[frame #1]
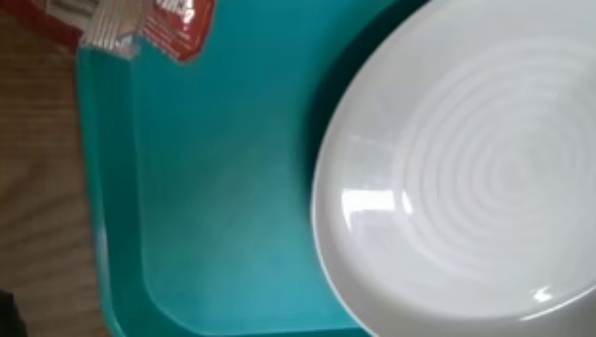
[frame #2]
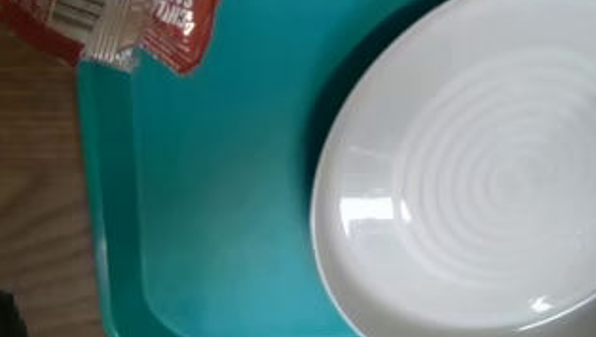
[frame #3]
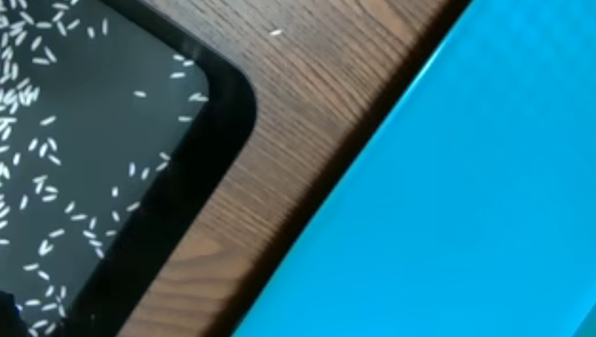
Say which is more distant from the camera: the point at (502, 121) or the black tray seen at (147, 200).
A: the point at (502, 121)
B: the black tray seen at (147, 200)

A: the point at (502, 121)

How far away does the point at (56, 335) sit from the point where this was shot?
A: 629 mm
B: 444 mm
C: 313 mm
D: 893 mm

C: 313 mm

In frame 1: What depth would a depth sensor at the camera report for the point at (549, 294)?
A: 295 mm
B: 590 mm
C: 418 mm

A: 295 mm

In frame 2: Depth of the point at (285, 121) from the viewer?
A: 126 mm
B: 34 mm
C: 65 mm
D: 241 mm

D: 241 mm

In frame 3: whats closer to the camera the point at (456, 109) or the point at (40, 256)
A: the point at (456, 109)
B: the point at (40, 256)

B: the point at (40, 256)

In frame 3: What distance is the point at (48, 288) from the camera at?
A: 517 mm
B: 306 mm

B: 306 mm

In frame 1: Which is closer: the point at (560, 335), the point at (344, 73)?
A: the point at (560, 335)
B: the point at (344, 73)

B: the point at (344, 73)

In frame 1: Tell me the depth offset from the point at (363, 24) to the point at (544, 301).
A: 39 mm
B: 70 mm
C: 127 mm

B: 70 mm

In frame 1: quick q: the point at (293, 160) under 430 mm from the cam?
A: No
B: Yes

B: Yes

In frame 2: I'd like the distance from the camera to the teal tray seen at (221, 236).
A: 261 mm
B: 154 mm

A: 261 mm

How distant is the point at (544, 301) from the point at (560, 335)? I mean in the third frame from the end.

17 mm

